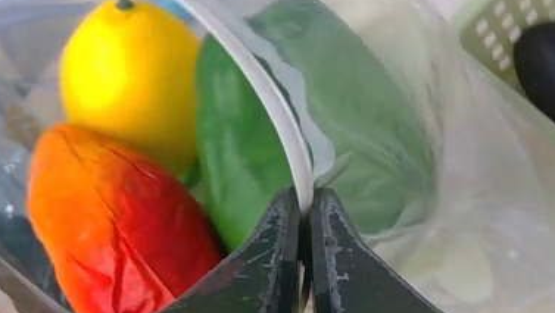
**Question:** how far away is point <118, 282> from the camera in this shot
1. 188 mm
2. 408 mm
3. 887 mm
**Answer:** 1

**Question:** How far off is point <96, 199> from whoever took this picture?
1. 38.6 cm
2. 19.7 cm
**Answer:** 2

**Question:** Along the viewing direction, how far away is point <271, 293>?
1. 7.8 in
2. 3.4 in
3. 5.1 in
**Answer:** 2

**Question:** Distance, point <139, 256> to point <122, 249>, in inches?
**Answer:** 0.2 in.

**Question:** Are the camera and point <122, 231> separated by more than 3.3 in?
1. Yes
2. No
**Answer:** 1

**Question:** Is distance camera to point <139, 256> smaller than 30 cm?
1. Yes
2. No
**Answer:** 1

